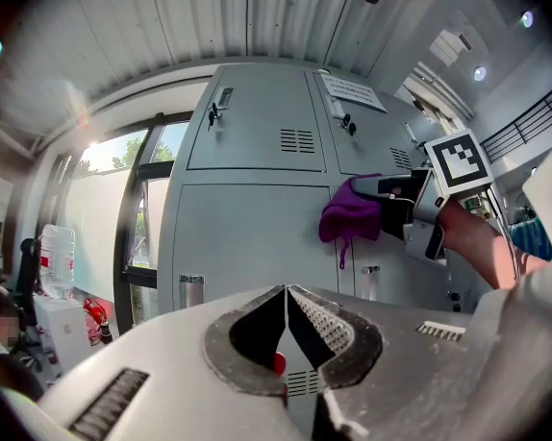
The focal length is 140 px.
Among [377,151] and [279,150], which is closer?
[279,150]

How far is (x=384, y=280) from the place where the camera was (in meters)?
0.22

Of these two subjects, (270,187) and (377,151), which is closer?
(270,187)

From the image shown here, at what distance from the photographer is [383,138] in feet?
0.98

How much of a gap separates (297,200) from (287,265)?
0.349 ft

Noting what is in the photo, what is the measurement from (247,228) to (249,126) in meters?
0.21

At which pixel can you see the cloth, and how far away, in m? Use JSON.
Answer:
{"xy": [349, 211], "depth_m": 0.199}

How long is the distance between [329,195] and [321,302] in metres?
0.20

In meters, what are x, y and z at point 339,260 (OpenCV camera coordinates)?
(0.103, 0.066, 0.219)

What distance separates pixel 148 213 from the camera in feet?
3.12

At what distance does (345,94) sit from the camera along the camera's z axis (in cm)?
32.4

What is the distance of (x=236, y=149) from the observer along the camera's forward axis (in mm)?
250

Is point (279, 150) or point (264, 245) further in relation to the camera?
point (279, 150)

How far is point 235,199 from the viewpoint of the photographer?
22.9 centimetres

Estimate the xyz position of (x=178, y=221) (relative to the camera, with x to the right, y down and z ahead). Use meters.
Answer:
(-0.159, 0.002, 0.213)

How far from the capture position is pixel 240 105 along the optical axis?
0.917 feet

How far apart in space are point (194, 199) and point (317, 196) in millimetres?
208

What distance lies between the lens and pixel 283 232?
0.732 feet
